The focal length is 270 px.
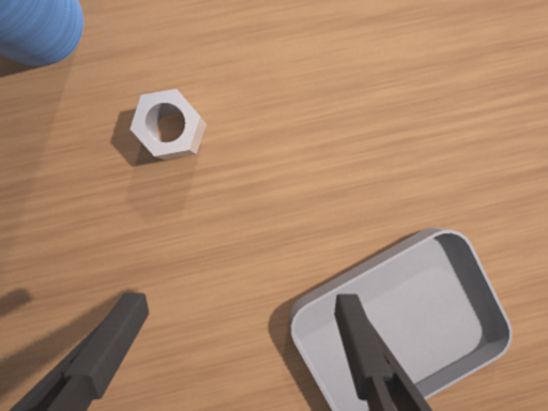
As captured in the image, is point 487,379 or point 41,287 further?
point 487,379

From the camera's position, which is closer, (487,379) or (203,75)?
(203,75)

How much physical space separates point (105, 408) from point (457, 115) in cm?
33.7

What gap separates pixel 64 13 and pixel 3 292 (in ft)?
0.626

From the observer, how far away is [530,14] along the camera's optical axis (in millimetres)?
201

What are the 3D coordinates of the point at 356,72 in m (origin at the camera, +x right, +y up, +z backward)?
(0.060, 0.096, -0.196)

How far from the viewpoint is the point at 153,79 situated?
0.190 metres

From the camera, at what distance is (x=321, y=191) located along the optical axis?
0.200m

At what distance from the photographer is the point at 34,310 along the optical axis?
0.194 metres

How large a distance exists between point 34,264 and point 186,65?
6.93 inches

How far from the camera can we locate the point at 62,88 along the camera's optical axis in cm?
18.7

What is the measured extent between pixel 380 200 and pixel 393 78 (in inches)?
3.50

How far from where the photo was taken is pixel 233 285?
200 mm

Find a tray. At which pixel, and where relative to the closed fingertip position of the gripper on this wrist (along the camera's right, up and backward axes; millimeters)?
(411, 314), offset (114, -47, -110)

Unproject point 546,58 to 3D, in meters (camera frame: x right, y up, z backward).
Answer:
(0.203, 0.109, -0.203)

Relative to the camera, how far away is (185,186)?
195mm

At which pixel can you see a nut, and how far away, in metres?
[151,120], 0.180 metres

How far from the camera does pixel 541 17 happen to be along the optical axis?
0.660 ft
